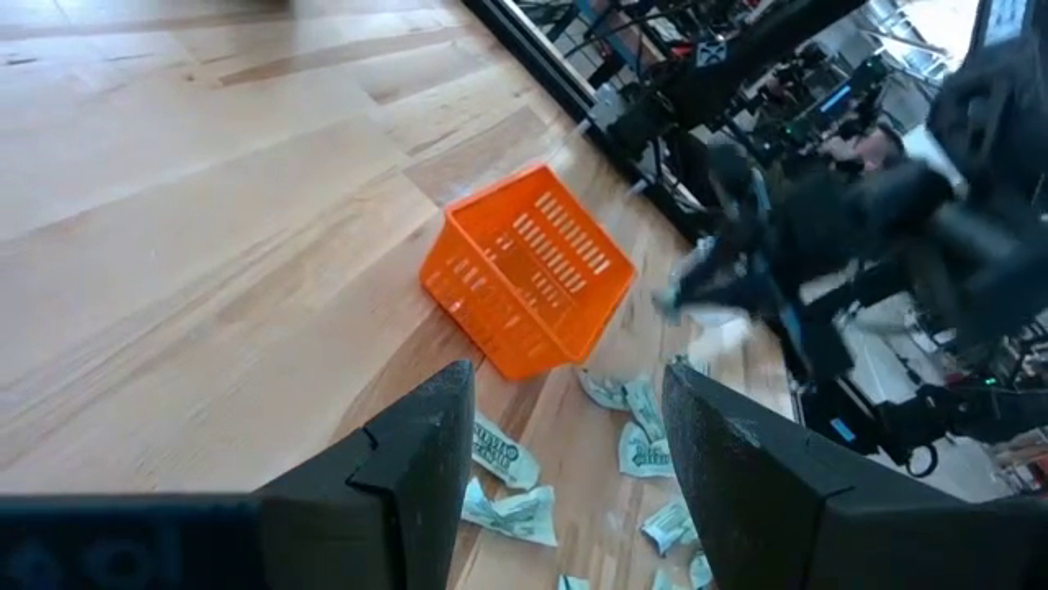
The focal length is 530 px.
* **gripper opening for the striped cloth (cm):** No striped cloth in this image.
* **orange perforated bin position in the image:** (528, 271)
